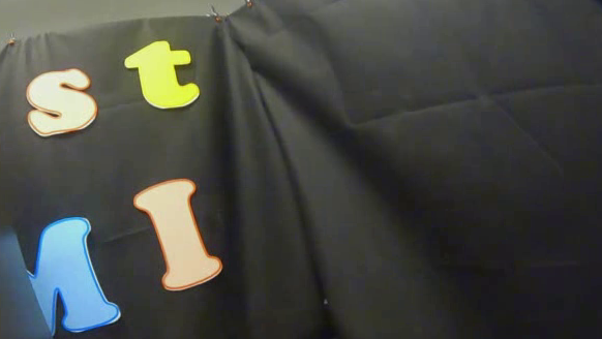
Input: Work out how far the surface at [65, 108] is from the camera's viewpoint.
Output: Roughly 69 cm.
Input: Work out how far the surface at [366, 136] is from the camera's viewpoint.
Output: Roughly 77 cm.
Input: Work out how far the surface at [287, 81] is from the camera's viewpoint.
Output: Roughly 91 cm.
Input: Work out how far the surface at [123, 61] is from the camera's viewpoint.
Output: Roughly 84 cm.
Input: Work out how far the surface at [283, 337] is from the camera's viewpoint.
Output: Roughly 78 cm.
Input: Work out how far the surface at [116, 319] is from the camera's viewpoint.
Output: Roughly 59 cm.
